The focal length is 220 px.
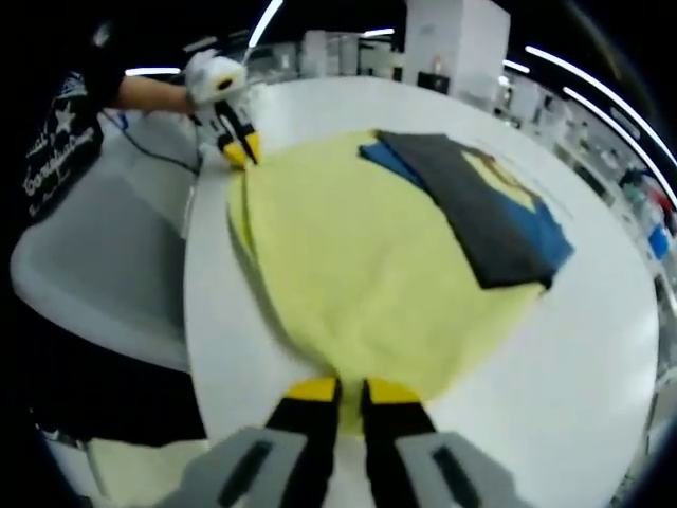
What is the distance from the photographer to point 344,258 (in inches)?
6.53

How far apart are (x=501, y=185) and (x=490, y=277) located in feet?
0.643

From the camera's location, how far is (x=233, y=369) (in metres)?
0.116

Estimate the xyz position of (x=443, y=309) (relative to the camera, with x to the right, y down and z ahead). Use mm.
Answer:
(66, 25, 140)

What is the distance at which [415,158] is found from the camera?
26.4 cm

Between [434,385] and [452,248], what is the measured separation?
4.48 inches

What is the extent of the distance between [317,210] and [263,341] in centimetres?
12.7

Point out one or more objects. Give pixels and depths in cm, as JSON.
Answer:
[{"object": "folded clothes", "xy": [487, 206], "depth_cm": 20.6}, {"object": "garment", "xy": [360, 275], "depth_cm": 15.6}]

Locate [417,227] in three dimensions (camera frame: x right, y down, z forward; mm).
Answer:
(62, -41, 188)

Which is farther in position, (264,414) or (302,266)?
(302,266)

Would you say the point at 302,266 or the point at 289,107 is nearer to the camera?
the point at 302,266

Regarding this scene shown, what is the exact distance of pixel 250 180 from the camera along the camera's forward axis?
9.29 inches

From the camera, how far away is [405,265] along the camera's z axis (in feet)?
0.532

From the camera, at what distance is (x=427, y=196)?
0.217 metres

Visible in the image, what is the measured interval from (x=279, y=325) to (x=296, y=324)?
13 mm

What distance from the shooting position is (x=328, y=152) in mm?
276

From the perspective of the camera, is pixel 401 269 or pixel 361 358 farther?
pixel 401 269

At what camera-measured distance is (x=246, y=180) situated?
9.34 inches
